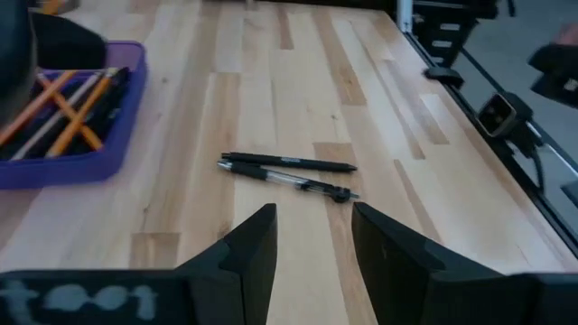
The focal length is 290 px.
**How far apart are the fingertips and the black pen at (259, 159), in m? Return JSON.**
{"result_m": 0.205}

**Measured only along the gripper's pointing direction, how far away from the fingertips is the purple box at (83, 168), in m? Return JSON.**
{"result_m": 0.137}

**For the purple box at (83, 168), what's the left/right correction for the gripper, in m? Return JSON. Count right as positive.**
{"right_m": -0.190}

